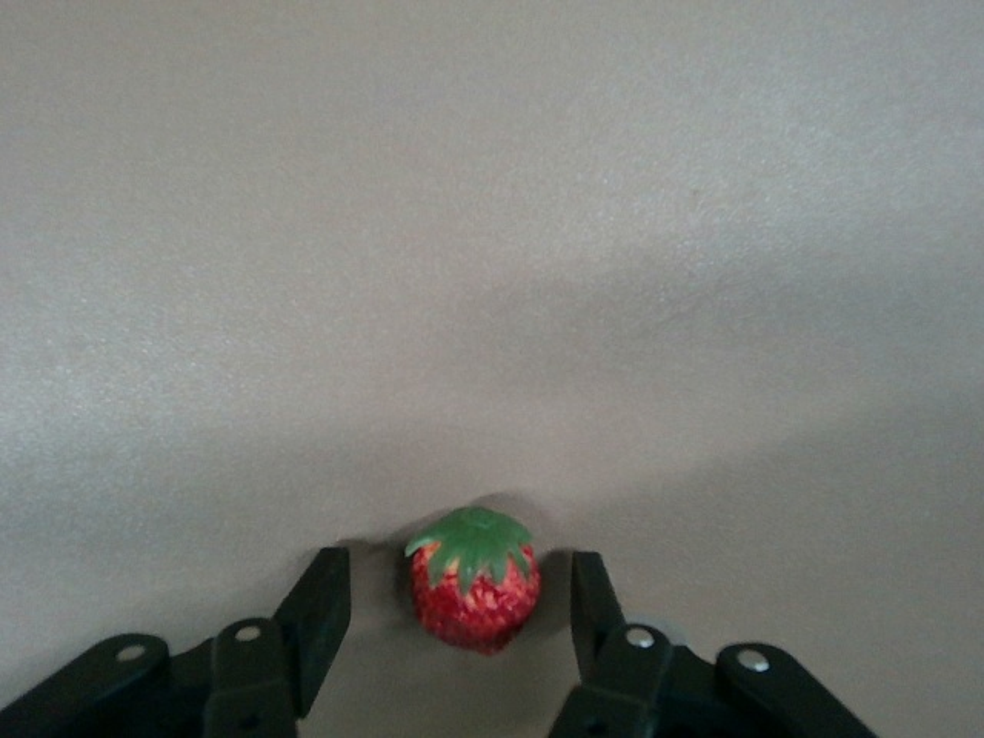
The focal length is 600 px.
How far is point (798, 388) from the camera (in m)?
0.159
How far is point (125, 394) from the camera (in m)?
0.147
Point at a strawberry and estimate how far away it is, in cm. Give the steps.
Position in the image: (472, 565)
Edges: (462, 509), (488, 653)
Apparent size = √((488 - 462)² + (653 - 509)²) = 146 px
Actual size ≈ 3.3 cm
Depth = focal length · actual size / apparent size = 600 · 3.3 / 146 = 13.6 cm
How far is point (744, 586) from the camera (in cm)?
16.1
